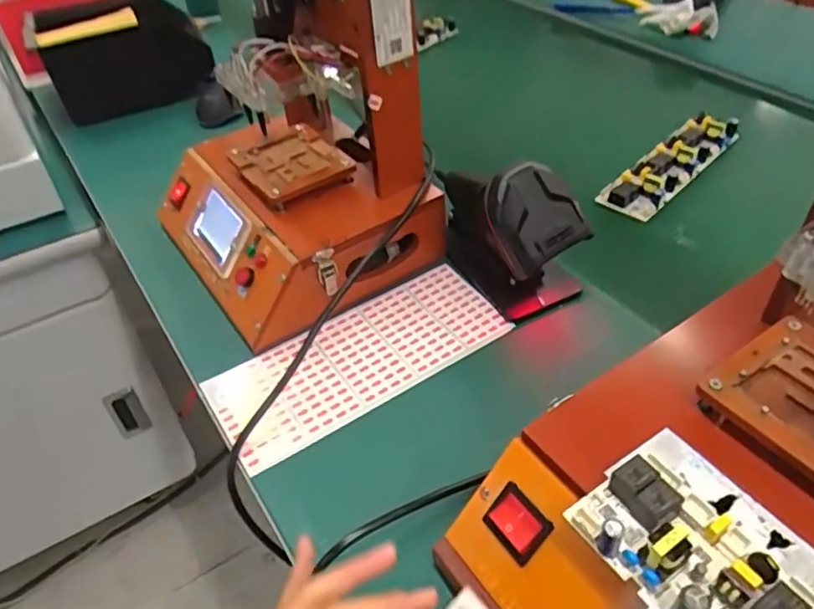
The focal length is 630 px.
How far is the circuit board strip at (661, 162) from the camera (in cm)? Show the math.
Opposite edges: (624, 215), (733, 118)
Real size ≈ 17.1 cm
Size in the image = √((733 - 624)² + (215 - 118)²) = 146 px
Depth = focal length × real size / size in the image = 630 × 17.1 / 146 = 73.8 cm
